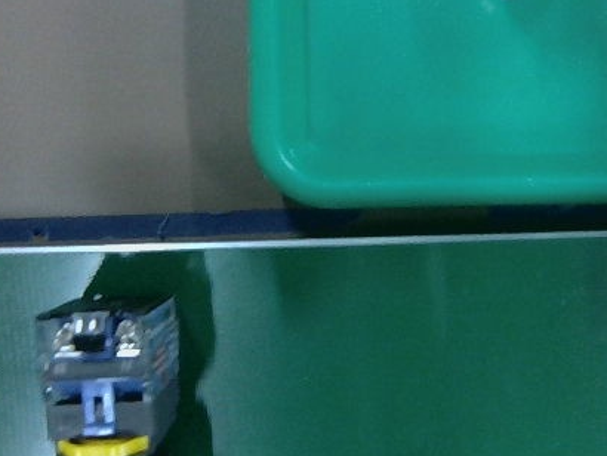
From the lens, the spot at pixel x=22, y=42 is about 28cm away.
The spot at pixel x=131, y=129 lies at a distance from the spot at pixel x=526, y=160 of about 16cm.
The spot at pixel x=508, y=363 and the spot at pixel x=22, y=42 sit about 23cm from each other.
Of the spot at pixel x=139, y=236 and the spot at pixel x=508, y=363, the more distant from the viewpoint is the spot at pixel x=139, y=236.
From the lens, the spot at pixel x=526, y=160 is about 27cm away.
Depth-wise, of the spot at pixel x=131, y=129 and the spot at pixel x=576, y=290, the nearer is the spot at pixel x=576, y=290.
The vector from the spot at pixel x=85, y=59 to the spot at pixel x=576, y=290 has a length of 21cm.
